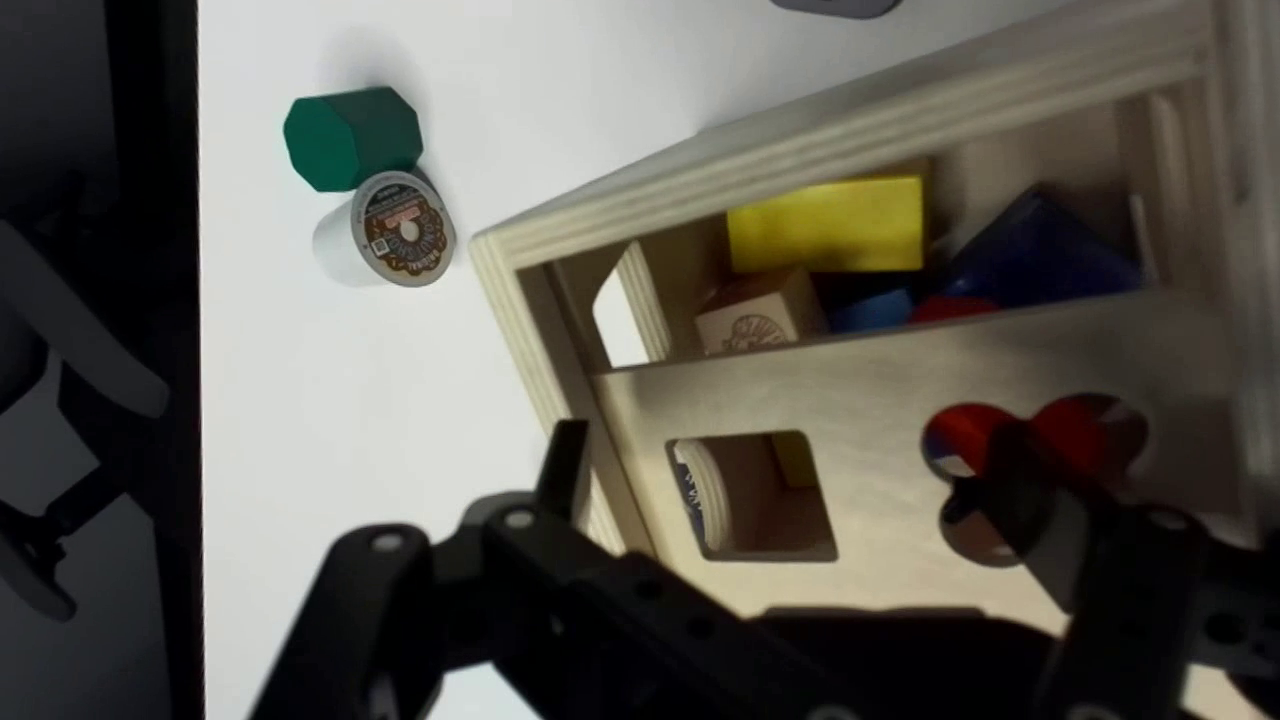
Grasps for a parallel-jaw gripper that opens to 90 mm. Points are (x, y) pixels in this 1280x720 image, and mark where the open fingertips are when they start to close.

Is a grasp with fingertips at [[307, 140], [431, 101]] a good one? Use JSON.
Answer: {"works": true}

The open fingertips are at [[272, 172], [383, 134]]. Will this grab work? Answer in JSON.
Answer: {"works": false, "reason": "finger_hits_object"}

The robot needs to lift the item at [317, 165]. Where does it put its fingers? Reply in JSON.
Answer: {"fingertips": [[307, 199], [441, 199]]}

